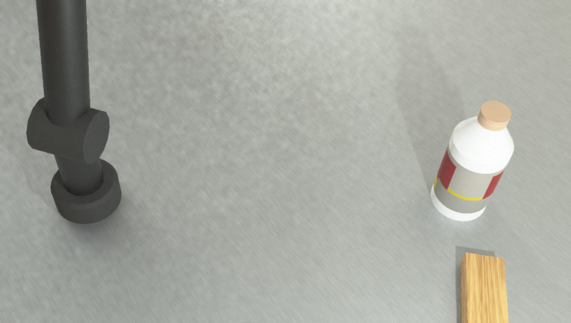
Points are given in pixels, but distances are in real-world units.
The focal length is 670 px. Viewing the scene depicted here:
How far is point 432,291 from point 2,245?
0.457 metres

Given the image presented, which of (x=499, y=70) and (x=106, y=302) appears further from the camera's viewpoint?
(x=499, y=70)

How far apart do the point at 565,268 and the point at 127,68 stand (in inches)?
23.18

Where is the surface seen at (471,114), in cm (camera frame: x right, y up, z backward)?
(24.0, 6.2, -87.2)

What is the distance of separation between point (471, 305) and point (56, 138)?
1.438 feet

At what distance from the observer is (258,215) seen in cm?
75.4

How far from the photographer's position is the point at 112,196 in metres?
0.725

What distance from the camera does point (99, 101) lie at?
850 millimetres

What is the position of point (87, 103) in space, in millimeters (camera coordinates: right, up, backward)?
(-189, 55, -643)

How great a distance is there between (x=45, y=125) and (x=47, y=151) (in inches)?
1.17

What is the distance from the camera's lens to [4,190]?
757 millimetres

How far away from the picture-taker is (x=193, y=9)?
3.194ft

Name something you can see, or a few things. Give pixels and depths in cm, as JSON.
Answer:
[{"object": "bottle", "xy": [473, 163], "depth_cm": 68.9}]

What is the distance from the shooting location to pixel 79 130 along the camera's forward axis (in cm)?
63.5

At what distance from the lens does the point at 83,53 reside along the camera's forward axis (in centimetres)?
60.8

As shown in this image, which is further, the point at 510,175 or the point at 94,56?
the point at 94,56

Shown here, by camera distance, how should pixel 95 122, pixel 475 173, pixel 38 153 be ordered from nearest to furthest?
pixel 95 122
pixel 475 173
pixel 38 153

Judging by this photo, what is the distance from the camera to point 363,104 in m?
0.872
